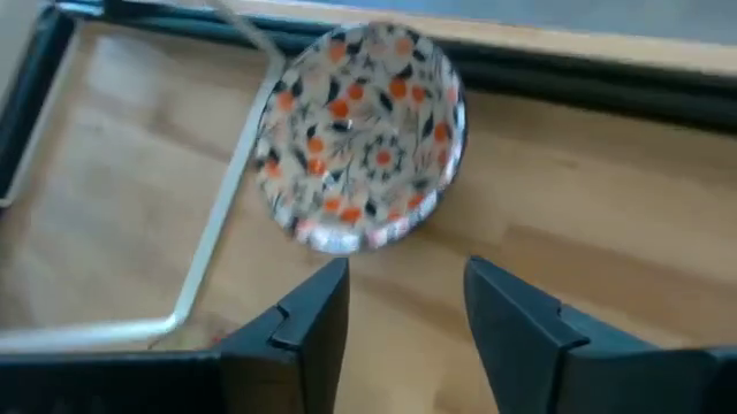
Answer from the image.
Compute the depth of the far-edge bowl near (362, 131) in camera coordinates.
~24.0 centimeters
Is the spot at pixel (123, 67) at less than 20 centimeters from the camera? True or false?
false
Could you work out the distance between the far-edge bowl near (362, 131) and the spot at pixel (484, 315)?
~17.1 centimeters
